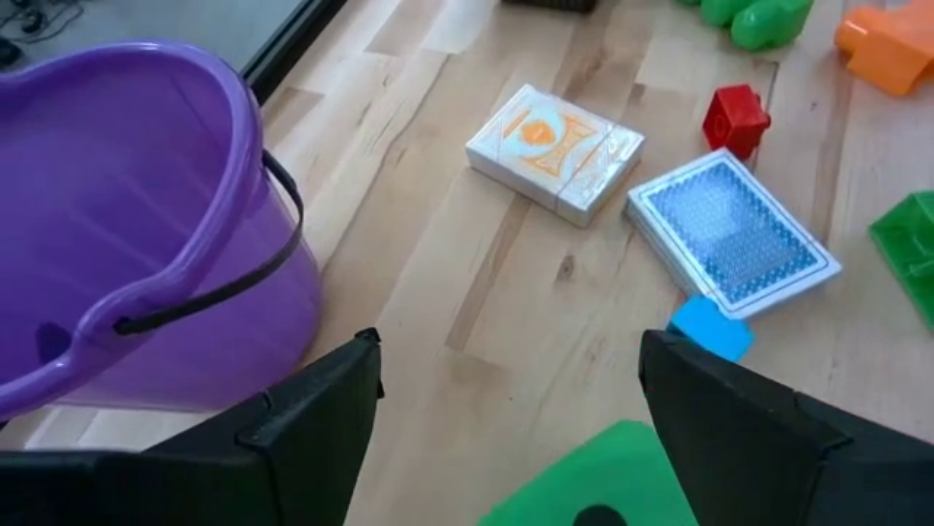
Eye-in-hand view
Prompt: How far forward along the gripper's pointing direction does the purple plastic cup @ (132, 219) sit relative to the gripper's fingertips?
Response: 16.3cm

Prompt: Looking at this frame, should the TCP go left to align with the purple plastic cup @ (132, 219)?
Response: yep

